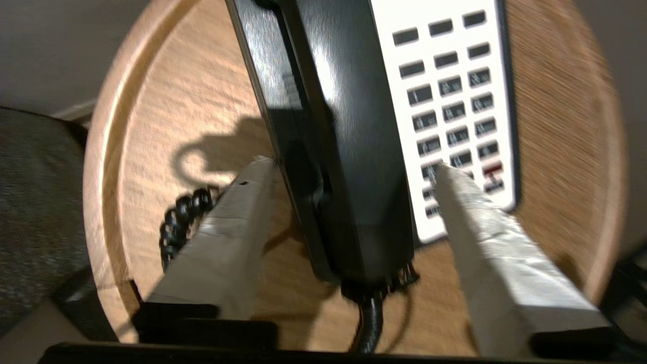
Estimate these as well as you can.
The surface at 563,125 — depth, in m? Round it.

0.27 m

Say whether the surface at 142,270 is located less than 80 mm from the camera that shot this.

nope

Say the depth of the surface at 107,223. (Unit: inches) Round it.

8 in

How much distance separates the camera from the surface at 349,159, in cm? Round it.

16 cm

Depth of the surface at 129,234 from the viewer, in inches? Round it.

8 in

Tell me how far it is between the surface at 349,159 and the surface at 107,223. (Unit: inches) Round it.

6 in

